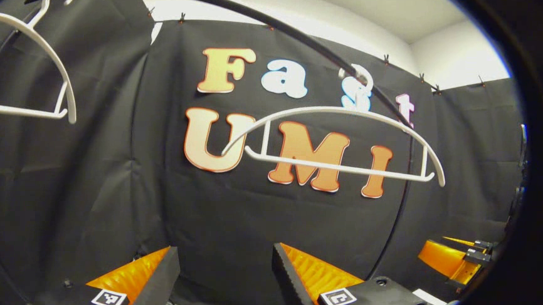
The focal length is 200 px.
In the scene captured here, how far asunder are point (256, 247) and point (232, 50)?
1.136 metres

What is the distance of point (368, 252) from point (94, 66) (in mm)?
1678

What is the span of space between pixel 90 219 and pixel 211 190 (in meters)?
0.600

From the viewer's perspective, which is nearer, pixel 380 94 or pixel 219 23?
pixel 380 94

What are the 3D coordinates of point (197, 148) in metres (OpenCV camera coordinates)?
(-0.337, -0.024, 0.869)

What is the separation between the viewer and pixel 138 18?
0.659m

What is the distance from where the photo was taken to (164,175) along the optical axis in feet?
2.976

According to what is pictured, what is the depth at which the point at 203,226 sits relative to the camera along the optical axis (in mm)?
884

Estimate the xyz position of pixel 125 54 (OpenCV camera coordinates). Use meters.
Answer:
(-0.658, -0.563, 0.662)

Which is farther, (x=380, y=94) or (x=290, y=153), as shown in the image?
(x=290, y=153)

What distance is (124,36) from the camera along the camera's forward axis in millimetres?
608

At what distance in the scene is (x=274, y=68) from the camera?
899mm

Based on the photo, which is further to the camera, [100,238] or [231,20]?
[231,20]

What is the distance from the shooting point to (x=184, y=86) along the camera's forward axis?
88.0 cm

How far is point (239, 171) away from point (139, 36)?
38.80 inches

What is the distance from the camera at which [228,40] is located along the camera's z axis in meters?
0.918

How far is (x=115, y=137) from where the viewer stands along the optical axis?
2.332 ft

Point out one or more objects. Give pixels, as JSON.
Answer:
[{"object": "black curved rail", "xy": [226, 5]}]
